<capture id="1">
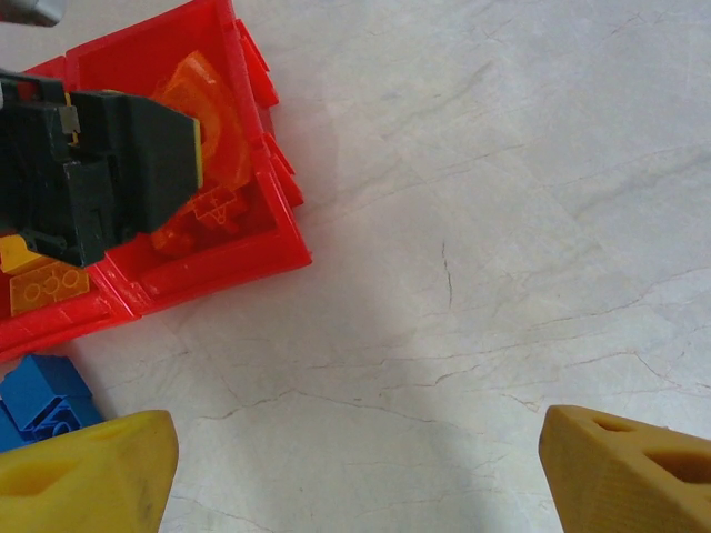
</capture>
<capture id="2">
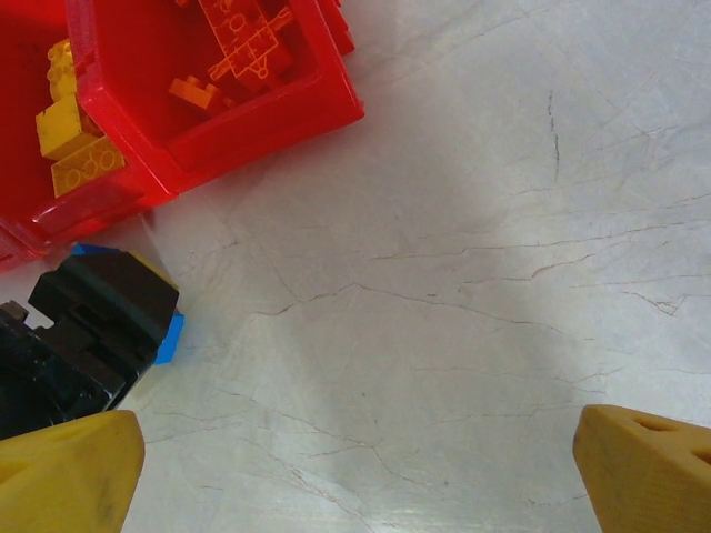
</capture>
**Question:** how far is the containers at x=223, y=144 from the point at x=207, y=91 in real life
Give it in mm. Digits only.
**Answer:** 43

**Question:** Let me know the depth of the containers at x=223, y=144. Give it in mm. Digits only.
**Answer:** 226

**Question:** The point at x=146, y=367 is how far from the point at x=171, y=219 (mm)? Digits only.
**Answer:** 117

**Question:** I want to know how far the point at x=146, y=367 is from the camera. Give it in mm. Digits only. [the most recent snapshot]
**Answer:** 211

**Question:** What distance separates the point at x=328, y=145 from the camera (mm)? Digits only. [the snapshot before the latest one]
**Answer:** 323

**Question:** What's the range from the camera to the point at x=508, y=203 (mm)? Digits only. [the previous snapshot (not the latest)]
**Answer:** 283

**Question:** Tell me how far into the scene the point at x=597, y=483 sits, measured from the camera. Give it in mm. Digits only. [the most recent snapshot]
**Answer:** 86

